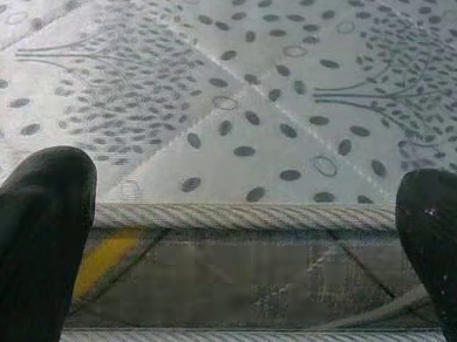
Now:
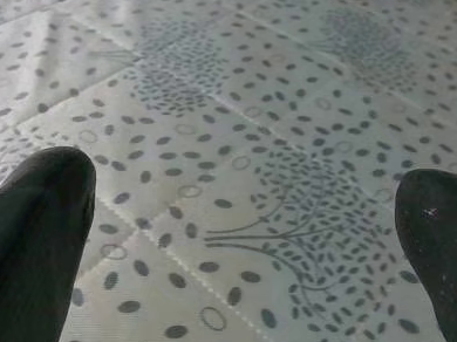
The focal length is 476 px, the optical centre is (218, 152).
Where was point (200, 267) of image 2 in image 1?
[310, 120]
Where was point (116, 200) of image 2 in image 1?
[223, 57]
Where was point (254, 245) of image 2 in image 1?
[363, 103]
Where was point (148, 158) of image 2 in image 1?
[251, 19]
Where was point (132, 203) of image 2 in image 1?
[240, 60]
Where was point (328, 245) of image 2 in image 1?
[437, 107]
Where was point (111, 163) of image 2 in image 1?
[215, 23]
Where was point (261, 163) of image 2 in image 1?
[366, 28]
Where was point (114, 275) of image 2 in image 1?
[227, 123]
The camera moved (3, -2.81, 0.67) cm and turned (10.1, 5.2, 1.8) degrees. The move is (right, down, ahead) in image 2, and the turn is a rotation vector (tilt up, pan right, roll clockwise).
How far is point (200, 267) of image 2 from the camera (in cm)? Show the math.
In image 1: (310, 120)
Lens distortion: small
Without the rotation = (310, 120) rotated by (-10.1, -5.2, -1.8) degrees = (266, 202)
Shift in x = 266 - 200 = 66 px
Pixels from centre = 266 - 218 = 48 px
Depth = (focal length × move right - pixels from centre × move ahead) / shift = (476 × 3 - 48 × 0.67) / 66 = (1428 - 32.16) / 66 = 1395.84 / 66 = 21.1 cm
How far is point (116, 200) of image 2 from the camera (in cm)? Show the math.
In image 1: (223, 57)
Lens distortion: small
Without the rotation = (223, 57) rotated by (-10.1, -5.2, -1.8) degrees = (178, 143)
Shift in x = 178 - 116 = 62 px
Pixels from centre = 178 - 218 = -40 px
Depth = (focal length × move right - pixels from centre × move ahead) / shift = (476 × 3 - (-40) × 0.67) / 62 = (1428 - (-26.8)) / 62 = 1454.8 / 62 = 23.5 cm
